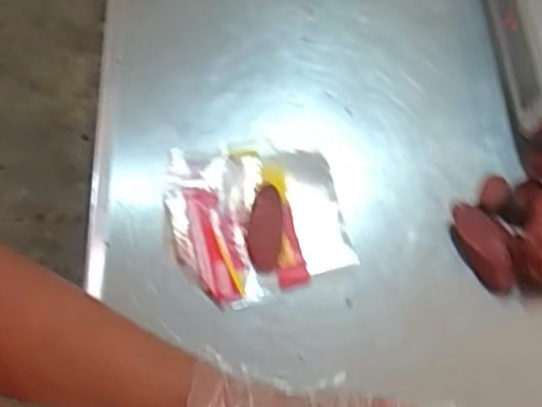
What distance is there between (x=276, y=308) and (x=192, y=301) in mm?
88

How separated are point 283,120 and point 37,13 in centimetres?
131.2

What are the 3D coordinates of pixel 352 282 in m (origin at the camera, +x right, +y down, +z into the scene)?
(0.085, 0.083, 0.723)

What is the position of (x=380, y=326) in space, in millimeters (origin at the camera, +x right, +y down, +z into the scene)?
(110, 124, 695)

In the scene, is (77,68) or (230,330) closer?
(230,330)

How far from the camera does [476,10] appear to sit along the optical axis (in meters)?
0.897

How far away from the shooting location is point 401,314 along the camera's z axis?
2.307 feet

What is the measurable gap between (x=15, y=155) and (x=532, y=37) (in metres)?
1.234

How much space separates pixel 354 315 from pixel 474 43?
1.320ft

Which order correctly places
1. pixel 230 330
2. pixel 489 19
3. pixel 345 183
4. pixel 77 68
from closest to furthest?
pixel 230 330, pixel 345 183, pixel 489 19, pixel 77 68

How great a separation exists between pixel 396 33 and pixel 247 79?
7.83 inches

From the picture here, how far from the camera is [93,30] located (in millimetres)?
1890

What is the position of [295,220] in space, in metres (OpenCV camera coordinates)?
(0.026, 0.019, 0.740)

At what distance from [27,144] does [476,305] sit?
125.5cm

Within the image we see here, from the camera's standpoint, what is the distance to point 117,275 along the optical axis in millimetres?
736

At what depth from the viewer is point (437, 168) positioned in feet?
2.602

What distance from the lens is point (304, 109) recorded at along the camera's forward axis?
82.5 cm

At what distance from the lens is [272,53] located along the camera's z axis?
2.822 feet

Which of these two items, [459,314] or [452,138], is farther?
[452,138]

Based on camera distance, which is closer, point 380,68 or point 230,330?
point 230,330

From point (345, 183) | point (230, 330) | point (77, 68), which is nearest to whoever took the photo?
point (230, 330)

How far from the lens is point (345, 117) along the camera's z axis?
822 millimetres

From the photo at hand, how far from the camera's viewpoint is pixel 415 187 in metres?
0.783
